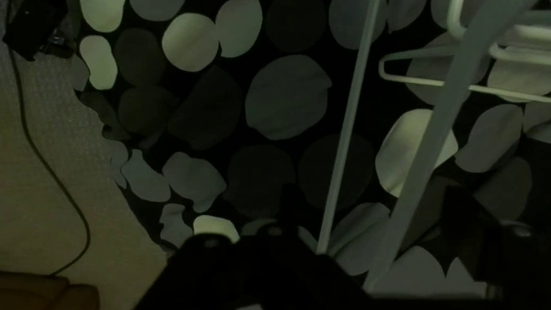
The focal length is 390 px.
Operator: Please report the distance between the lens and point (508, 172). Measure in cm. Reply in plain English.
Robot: I'd estimate 37.0 cm.
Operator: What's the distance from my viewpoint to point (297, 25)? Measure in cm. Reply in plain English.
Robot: 34.0 cm or so.
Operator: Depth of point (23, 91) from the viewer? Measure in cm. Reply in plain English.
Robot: 112.2 cm.
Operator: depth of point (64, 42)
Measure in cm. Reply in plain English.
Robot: 105.4 cm or so.
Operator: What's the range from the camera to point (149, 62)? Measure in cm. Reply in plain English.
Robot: Roughly 38.0 cm.
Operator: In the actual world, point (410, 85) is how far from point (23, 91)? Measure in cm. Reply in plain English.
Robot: That's roughly 111.0 cm.
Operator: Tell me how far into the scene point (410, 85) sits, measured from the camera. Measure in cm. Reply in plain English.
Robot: I'd estimate 37.5 cm.
